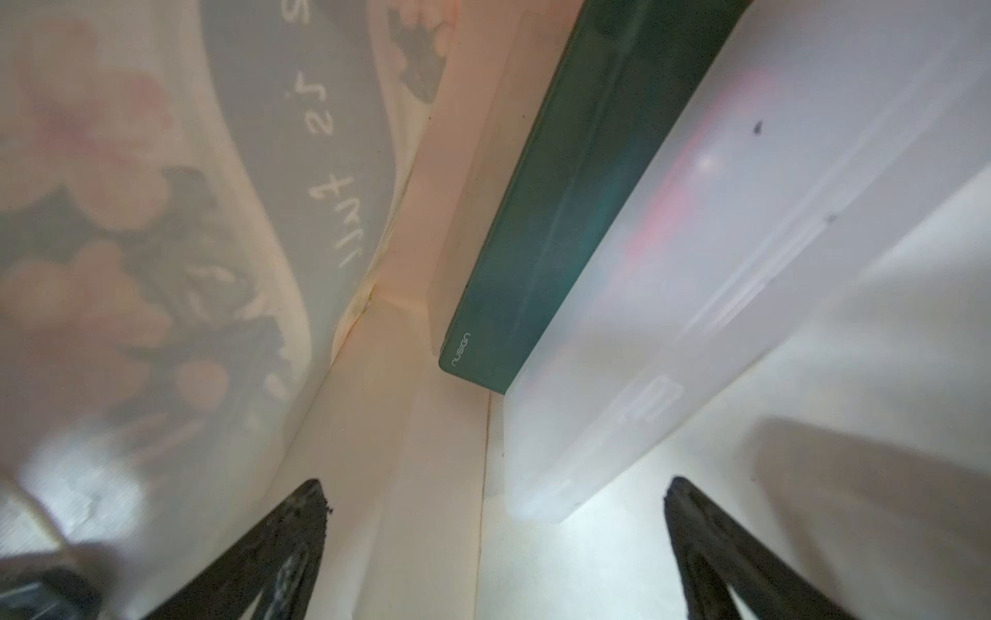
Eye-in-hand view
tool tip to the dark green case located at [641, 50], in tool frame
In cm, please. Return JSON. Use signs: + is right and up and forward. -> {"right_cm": 5.3, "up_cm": 10.8, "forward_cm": 8.6}
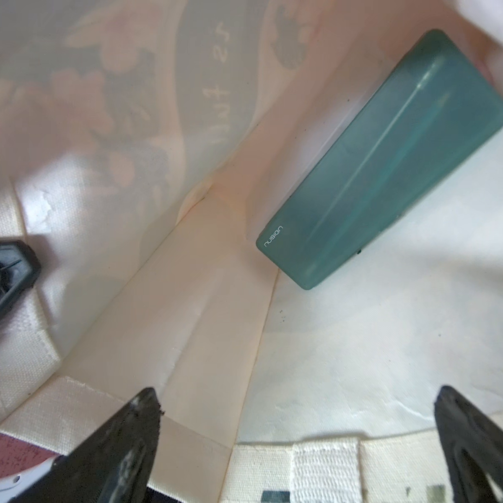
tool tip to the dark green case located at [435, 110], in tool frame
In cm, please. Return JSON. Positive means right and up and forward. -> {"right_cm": 8.9, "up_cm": 8.0, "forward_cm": 13.4}
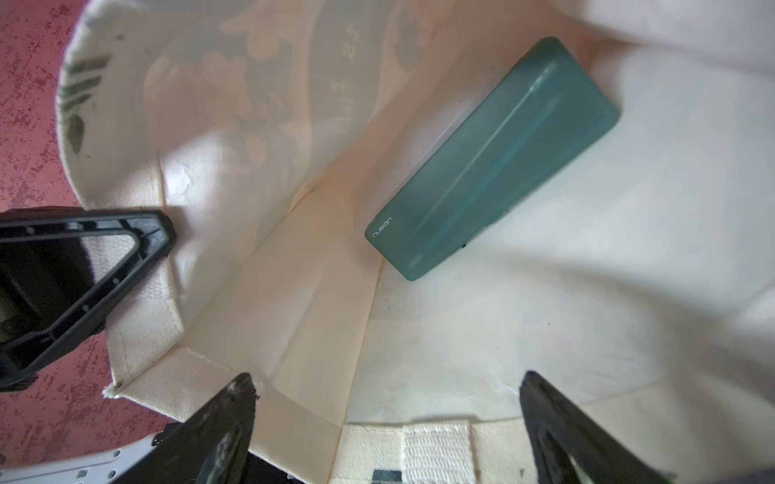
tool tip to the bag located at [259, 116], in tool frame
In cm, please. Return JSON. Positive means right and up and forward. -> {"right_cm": -7.0, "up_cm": 7.7, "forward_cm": 10.0}
